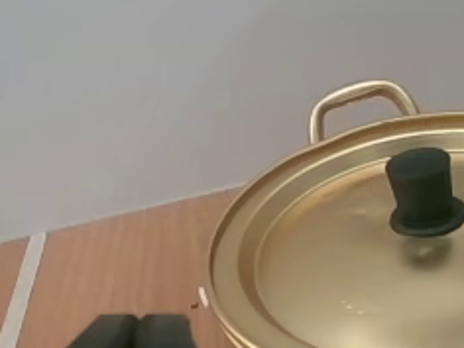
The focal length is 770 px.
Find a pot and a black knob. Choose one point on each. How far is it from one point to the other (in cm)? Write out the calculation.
Pot: pixel (451, 284), depth ≈ 24.7 cm
Black knob: pixel (419, 175), depth ≈ 26.5 cm
Offset across the image ≈ 3.5 cm
Depth offset = 26.5 − 24.7 = 1.8 cm
Straight-line distance = √(offset across the image² + depth offset²) = √(3.5² + 1.8²) = 3.9 cm
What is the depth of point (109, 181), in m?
0.496
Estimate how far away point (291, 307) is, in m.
0.264
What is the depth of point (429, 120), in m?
0.347
